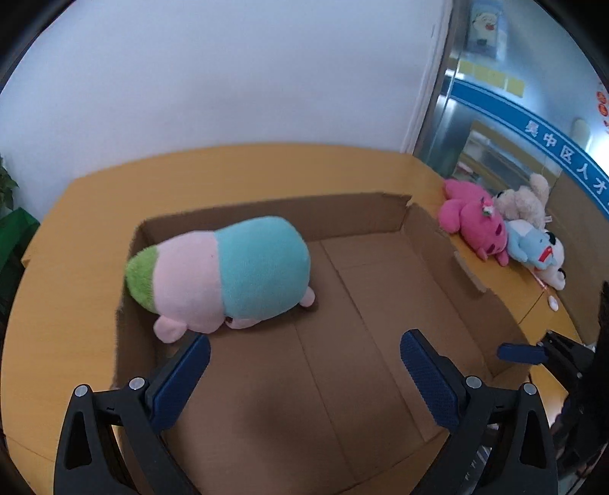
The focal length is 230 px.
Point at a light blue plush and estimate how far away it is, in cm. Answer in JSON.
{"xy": [265, 260], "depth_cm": 20.7}
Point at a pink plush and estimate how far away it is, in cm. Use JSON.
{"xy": [468, 212], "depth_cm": 43.3}
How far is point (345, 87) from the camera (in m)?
0.619
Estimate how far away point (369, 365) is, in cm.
24.2
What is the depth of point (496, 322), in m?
0.242
